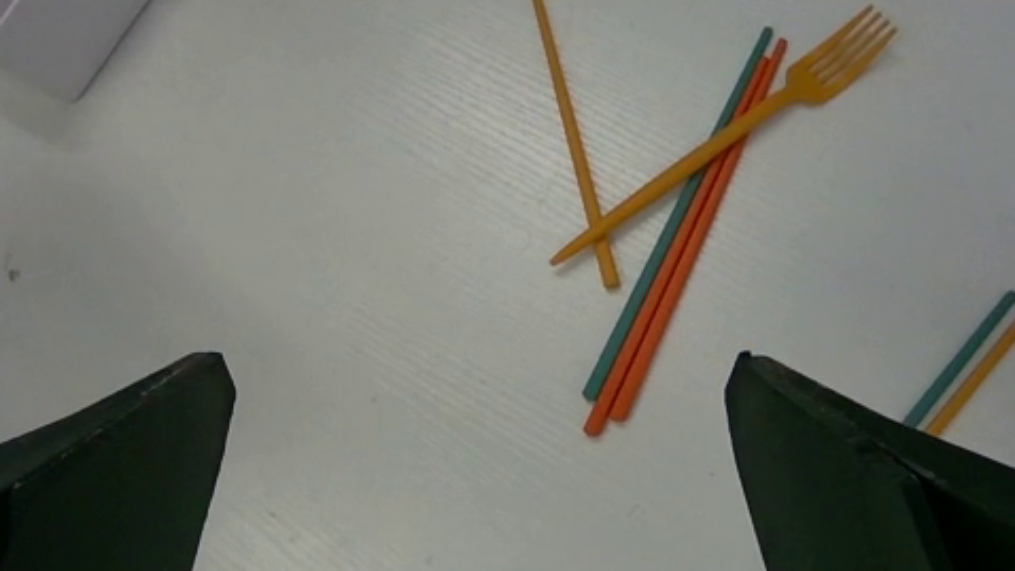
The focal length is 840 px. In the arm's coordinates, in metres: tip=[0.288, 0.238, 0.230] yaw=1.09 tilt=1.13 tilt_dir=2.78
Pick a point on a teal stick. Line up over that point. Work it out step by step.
Teal stick: at (599, 374)
Going straight down, the gripper lands at: (615, 432)
Gap right in the image ≈ -0.006 m
Gap up in the image ≈ 0.024 m
Image right, in the arm's axes = (cos(yaw), sin(yaw)) = (cos(1.09), sin(1.09)) = (0.462, 0.887)
Image up, in the arm's axes = (-sin(yaw), cos(yaw)) = (-0.887, 0.462)
Move = gap right · image right + gap up · image up = -0.006 · (0.462, 0.887) + 0.024 · (-0.887, 0.462) = (-0.024, 0.006) m
Goal = tip + move = (0.288, 0.238) + (-0.024, 0.006) = (0.264, 0.244) m
Distance to move = √((-0.024)² + 0.006²) = 0.025 m
Lined up before moving (within 0.02 m)? 0.025 ≥ 0.02, so no
